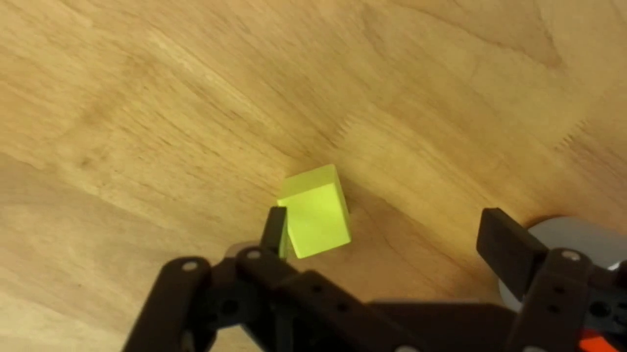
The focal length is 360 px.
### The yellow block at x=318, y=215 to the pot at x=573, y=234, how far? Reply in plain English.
The estimated distance from the pot at x=573, y=234 to the yellow block at x=318, y=215 is 15.0 centimeters.

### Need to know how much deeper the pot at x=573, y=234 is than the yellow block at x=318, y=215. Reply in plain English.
The range offset of the pot at x=573, y=234 beyond the yellow block at x=318, y=215 is 3.5 centimeters.

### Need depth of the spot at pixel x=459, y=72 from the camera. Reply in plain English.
The depth of the spot at pixel x=459, y=72 is 18.6 centimeters.

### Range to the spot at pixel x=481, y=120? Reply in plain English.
The depth of the spot at pixel x=481, y=120 is 19.7 centimeters.

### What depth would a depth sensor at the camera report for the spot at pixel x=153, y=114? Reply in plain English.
The range from the camera to the spot at pixel x=153, y=114 is 17.3 centimeters.

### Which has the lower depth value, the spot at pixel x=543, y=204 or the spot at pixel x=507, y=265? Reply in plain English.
Between the spot at pixel x=507, y=265 and the spot at pixel x=543, y=204, the nearer to the camera turns out to be the spot at pixel x=507, y=265.

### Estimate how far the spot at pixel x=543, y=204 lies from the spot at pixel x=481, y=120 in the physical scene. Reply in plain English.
Between the spot at pixel x=481, y=120 and the spot at pixel x=543, y=204, the distance is 7.3 centimeters.

